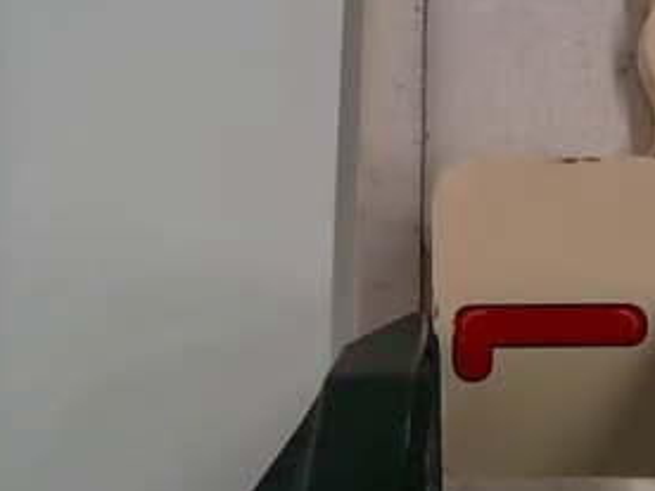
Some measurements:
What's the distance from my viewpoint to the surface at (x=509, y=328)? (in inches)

The depth is 3.8 inches.

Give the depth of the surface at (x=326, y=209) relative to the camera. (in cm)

It's roughly 12.3 centimeters from the lens.

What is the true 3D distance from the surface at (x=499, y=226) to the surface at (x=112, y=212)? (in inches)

I get 2.1 inches.

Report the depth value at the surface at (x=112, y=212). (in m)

Estimated at 0.127 meters.

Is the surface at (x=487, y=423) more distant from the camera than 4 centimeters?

yes

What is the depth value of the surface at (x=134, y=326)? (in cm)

That's 12.4 centimeters.

